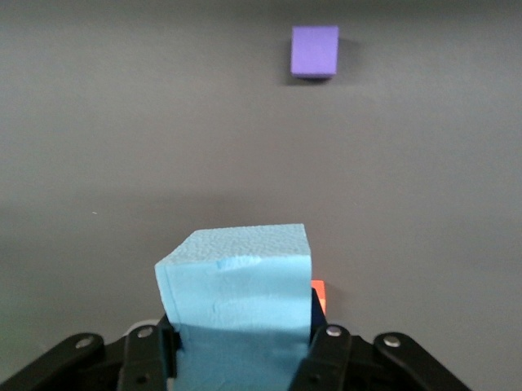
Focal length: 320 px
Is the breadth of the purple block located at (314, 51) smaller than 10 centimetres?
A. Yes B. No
A.

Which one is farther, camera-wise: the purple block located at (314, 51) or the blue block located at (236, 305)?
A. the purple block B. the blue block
A.

